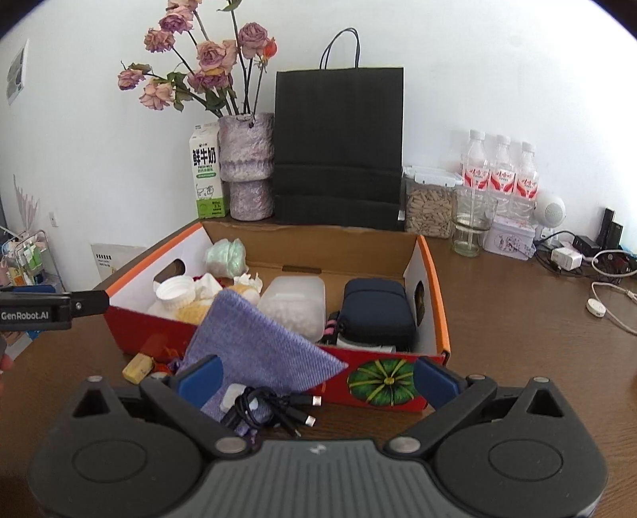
- depth at the small yellow block at 137,369: 246 mm
- the milk carton at 207,175 vs the navy pouch at 376,315 closest: the navy pouch
- the white plug at 232,396 depth (from camera): 221 mm
- the black paper bag at 339,148 farther than the translucent tub at 295,305 by: 245 mm
- farther one between the purple cloth at 259,347 and point 181,145: point 181,145
